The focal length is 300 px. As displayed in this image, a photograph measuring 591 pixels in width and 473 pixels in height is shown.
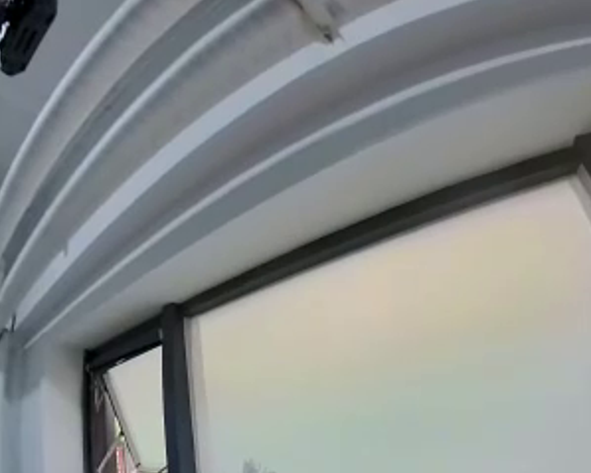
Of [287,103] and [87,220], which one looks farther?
[87,220]

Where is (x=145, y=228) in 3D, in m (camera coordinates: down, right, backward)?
(-0.053, -0.569, -1.086)

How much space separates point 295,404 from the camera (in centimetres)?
87.2

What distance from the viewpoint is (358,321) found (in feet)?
2.984

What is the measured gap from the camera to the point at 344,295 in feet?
3.183

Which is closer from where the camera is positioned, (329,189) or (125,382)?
(329,189)

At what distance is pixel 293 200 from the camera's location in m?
0.866

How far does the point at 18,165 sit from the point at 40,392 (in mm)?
1352

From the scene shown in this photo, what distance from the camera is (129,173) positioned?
87.8 centimetres

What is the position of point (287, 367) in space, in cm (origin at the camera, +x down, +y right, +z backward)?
(44.0, -2.2, -94.9)

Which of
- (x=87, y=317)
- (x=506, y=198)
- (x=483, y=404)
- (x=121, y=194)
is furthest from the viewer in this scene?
(x=87, y=317)

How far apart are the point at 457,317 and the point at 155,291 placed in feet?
3.544

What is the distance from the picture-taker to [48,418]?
1.114 m

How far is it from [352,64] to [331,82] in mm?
73

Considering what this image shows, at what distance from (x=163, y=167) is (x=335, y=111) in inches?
21.30

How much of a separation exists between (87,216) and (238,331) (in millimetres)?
713

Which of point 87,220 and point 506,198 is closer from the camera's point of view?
point 506,198

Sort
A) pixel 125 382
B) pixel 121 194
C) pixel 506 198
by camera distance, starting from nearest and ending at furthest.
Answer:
pixel 506 198 → pixel 121 194 → pixel 125 382

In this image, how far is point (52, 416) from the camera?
1.139m

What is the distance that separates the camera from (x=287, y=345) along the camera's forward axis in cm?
98.8

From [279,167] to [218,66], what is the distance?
30.9 cm

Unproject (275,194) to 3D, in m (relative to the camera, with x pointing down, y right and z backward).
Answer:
(-0.114, -0.053, -0.840)

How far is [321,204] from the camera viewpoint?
0.902 meters
